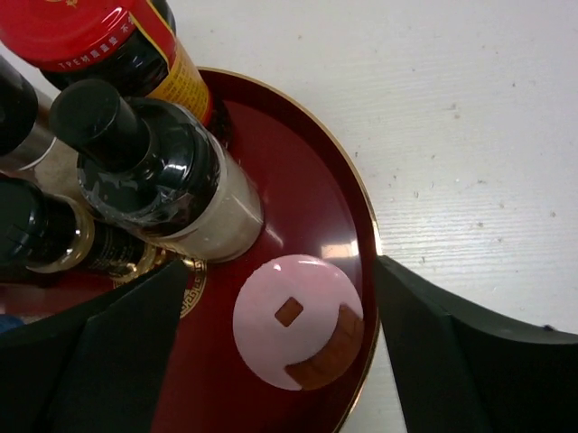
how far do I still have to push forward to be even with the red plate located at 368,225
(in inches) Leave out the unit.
2.2

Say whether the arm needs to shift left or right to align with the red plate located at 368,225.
right

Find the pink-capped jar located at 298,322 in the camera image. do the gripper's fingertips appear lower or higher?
Higher.

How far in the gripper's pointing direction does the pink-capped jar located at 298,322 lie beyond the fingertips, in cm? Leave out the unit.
1.0

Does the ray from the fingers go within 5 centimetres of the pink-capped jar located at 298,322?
No.

